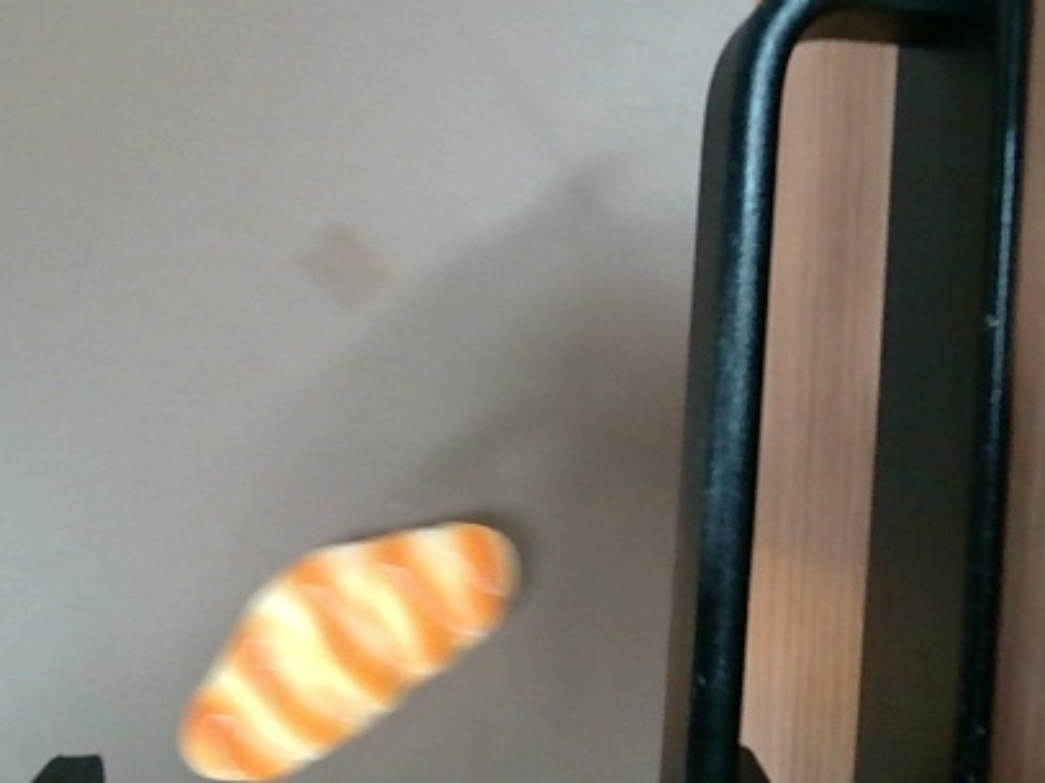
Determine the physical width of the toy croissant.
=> About 67 mm
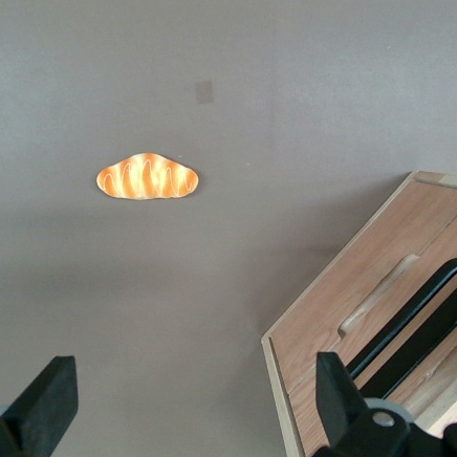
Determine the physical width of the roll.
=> About 63 mm
